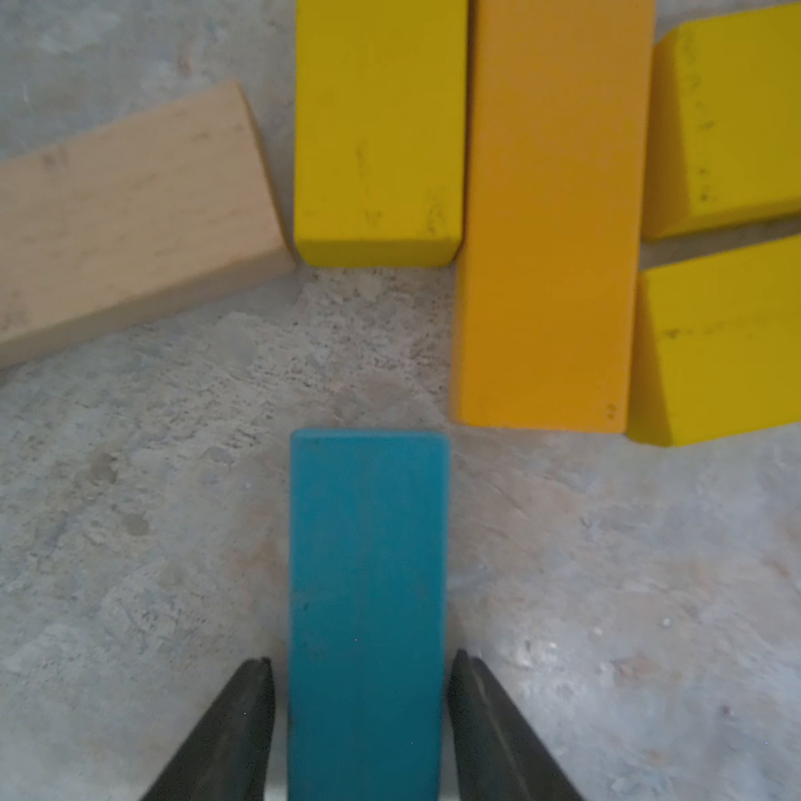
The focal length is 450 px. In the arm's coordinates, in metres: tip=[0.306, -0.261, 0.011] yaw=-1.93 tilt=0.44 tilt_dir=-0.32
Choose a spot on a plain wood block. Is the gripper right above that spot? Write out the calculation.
Plain wood block: at (38, 243)
Where the gripper would land: (364, 674)
Gap right in the picture ≈ -0.056 m
Gap up in the picture ≈ 0.080 m
Picture right, in the arm's axes = (cos(yaw), sin(yaw)) = (cos(-1.93), sin(-1.93)) = (-0.352, -0.936)
Picture up, in the arm's axes = (-sin(yaw), cos(yaw)) = (0.936, -0.352)
Move = gap right * picture right + gap up * picture up = -0.056 * (-0.352, -0.936) + 0.080 * (0.936, -0.352) = (0.095, 0.024) m
New position = tip + move = (0.306, -0.261) + (0.095, 0.024) = (0.401, -0.237) m
Distance to move = sqrt(0.095^2 + 0.024^2) = 0.098 m
Lined up (within 0.02 m)? 0.098 >= 0.02, so no
